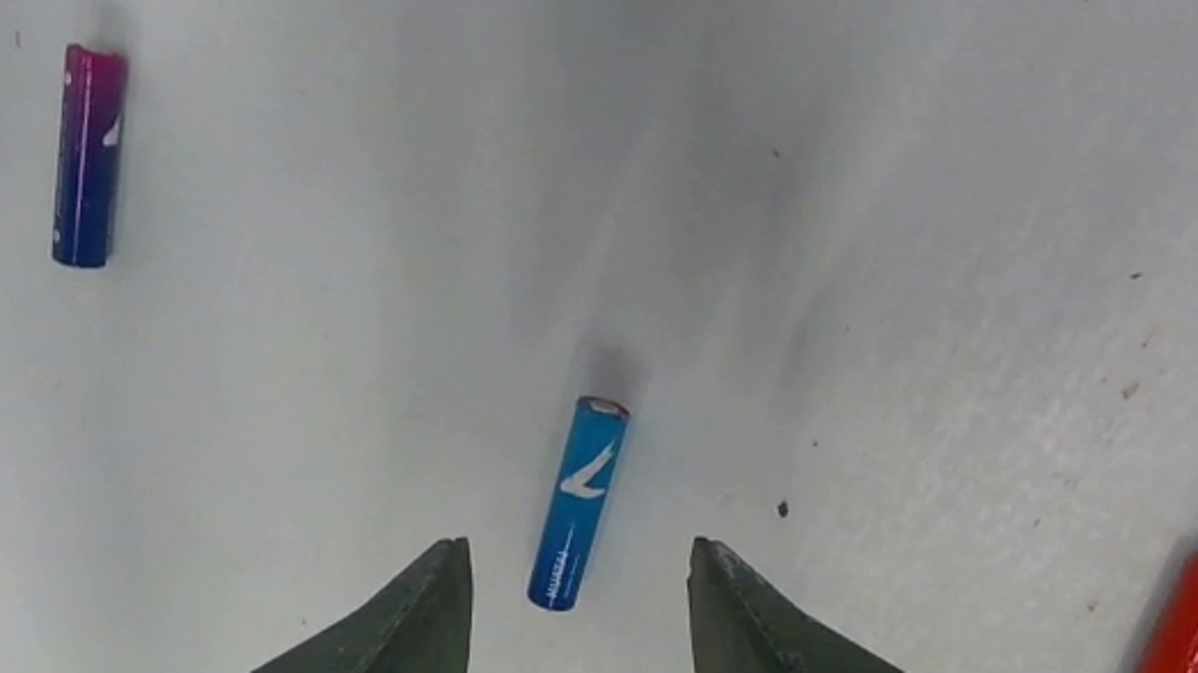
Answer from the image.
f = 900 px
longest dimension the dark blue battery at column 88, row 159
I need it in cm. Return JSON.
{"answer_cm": 4.2}
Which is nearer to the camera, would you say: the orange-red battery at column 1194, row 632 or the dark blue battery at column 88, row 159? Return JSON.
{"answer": "orange-red battery"}
